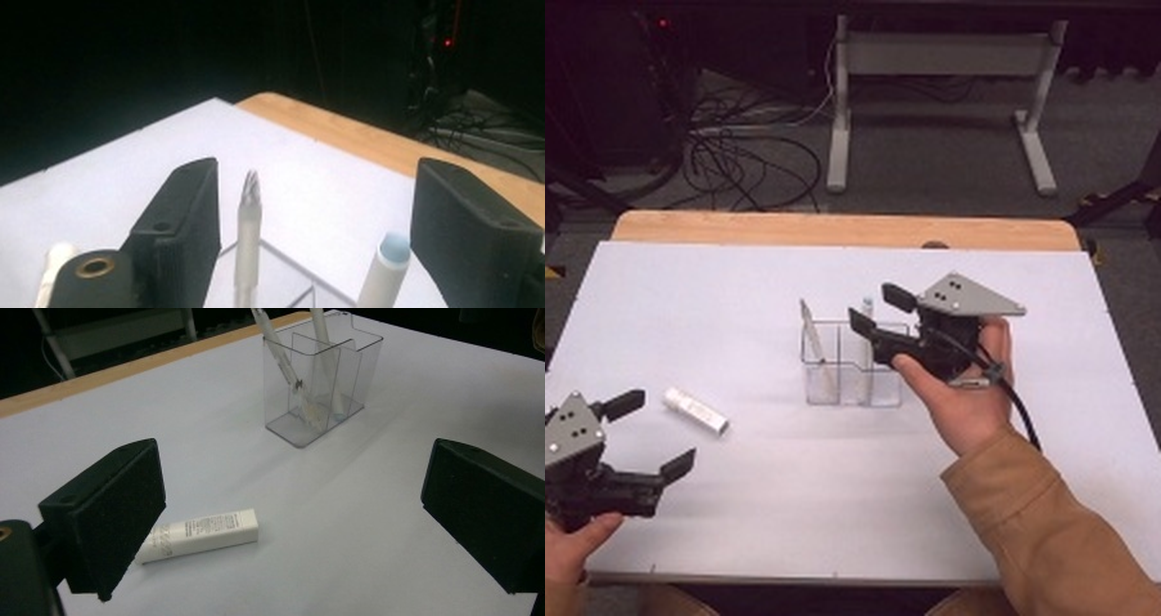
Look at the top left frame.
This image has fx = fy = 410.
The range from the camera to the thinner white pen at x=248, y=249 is 0.20 meters.
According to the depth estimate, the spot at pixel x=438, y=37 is 1.85 meters from the camera.
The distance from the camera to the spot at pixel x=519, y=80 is 1.66 meters.
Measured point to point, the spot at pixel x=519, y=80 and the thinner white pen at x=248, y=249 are 1.81 meters apart.
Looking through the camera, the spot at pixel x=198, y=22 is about 1.00 meters away.
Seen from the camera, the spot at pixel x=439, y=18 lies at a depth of 1.84 meters.
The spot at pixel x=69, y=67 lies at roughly 0.73 meters from the camera.
